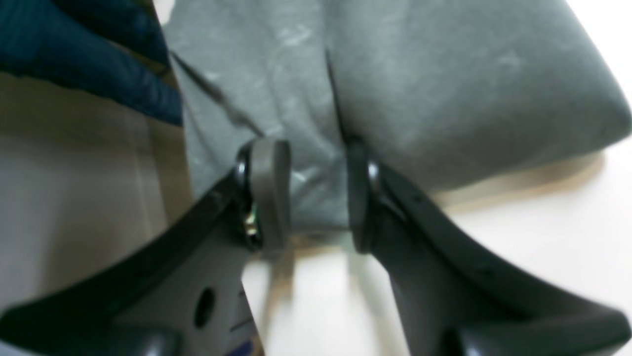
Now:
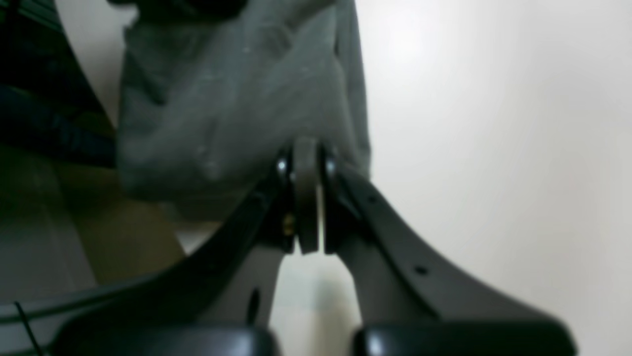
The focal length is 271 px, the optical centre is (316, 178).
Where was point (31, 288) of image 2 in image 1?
[115, 221]
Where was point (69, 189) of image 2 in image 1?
[155, 138]
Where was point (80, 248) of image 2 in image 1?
[157, 194]
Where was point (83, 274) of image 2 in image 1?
[157, 217]
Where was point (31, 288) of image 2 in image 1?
[115, 222]
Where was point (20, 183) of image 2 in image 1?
[116, 126]
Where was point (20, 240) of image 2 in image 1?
[112, 178]
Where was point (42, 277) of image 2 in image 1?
[125, 213]
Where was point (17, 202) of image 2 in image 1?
[112, 144]
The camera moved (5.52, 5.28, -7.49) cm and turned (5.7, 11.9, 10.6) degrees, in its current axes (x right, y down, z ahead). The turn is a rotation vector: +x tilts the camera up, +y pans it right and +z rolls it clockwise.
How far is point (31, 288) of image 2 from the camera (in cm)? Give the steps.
Match in image 1: (115, 222)
Lens distortion: too large to triangulate
Estimated depth ≈ 101.3 cm
